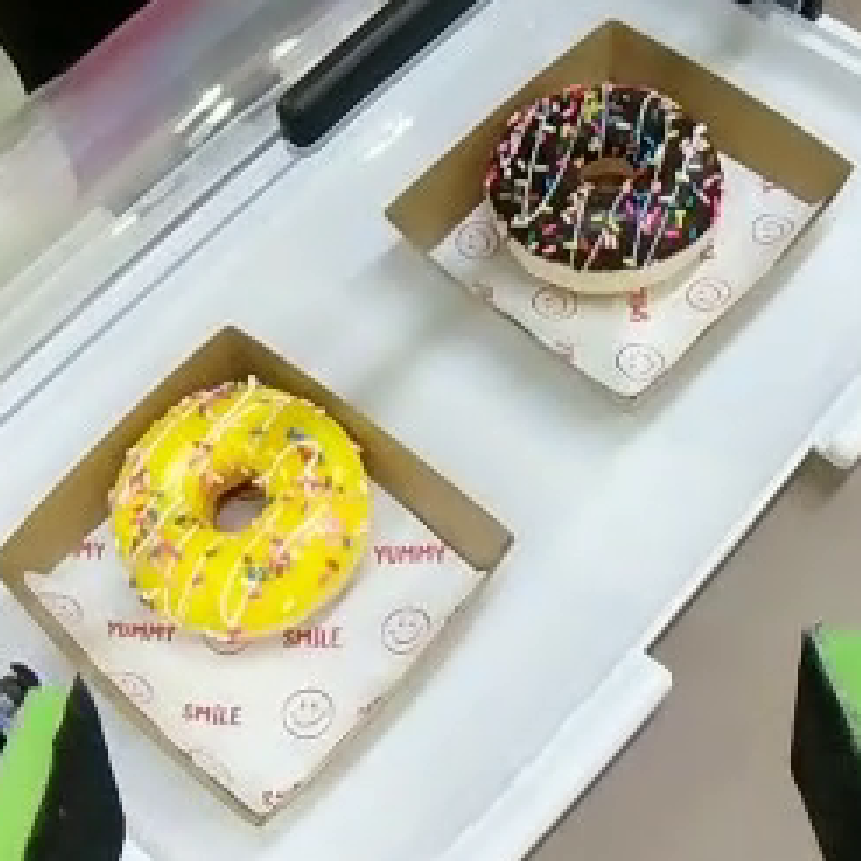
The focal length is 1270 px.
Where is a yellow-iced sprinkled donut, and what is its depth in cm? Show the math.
Location: (232, 586)
Edge pixels: (195, 627), (287, 397)
Size in the image = √((287 − 195)² + (627 − 397)²) = 248 px
True size ≈ 8.9 cm
Depth = focal length × true size ÷ size in the image = 1270 × 8.9 ÷ 248 = 45.6 cm
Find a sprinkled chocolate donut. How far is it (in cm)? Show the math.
Location: (607, 176)
Edge pixels: (488, 189), (722, 189)
Size in the image = 722 − 488 = 234 px
True size ≈ 9.2 cm
Depth = focal length × true size ÷ size in the image = 1270 × 9.2 ÷ 234 = 49.9 cm
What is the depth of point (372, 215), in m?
0.533
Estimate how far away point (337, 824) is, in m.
0.400
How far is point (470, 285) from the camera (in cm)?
50.9
